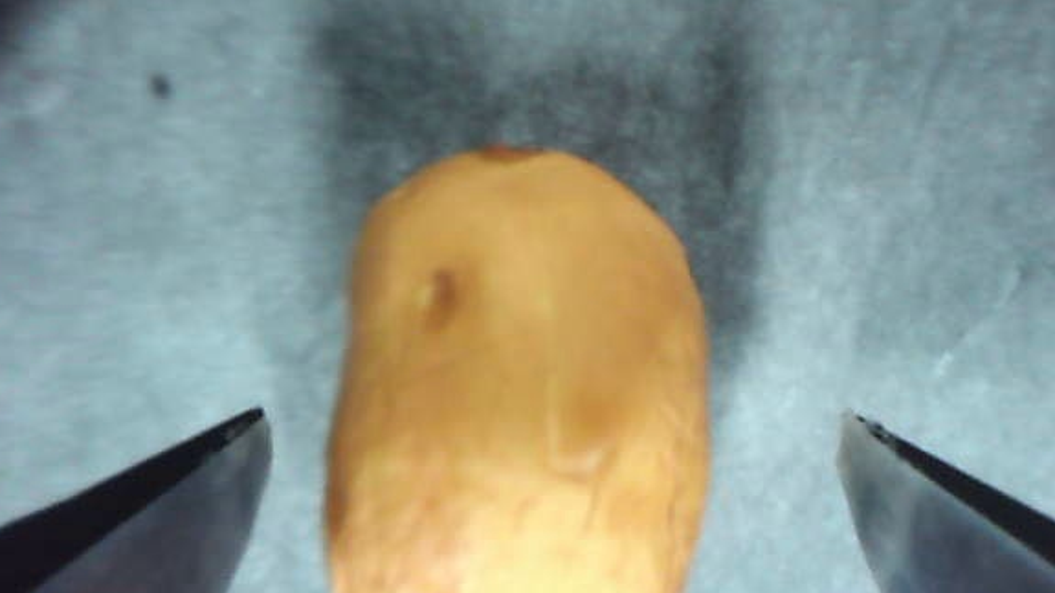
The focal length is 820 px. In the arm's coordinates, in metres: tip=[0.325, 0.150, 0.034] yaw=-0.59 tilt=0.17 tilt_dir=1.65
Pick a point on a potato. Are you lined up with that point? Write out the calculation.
Potato: pixel (516, 423)
Spot straight below the gripper: (571, 432)
Gap right in the picture ≈ -0.004 m
Gap up in the picture ≈ 0.015 m
Picture right, in the arm's axes = (cos(yaw), sin(yaw)) = (cos(-0.59), sin(-0.59)) = (0.831, -0.556)
Picture up, in the arm's axes = (-sin(yaw), cos(yaw)) = (0.556, 0.831)
Move = gap right × picture right + gap up × picture up = -0.004 × (0.831, -0.556) + 0.015 × (0.556, 0.831) = (0.005, 0.015) m
Target = tip + move = (0.325, 0.150) + (0.005, 0.015) = (0.330, 0.165) m
Length of the move = √(0.005² + 0.015²) = 0.016 m
Lined up (within 0.02 m)? 0.016 < 0.02, so yes
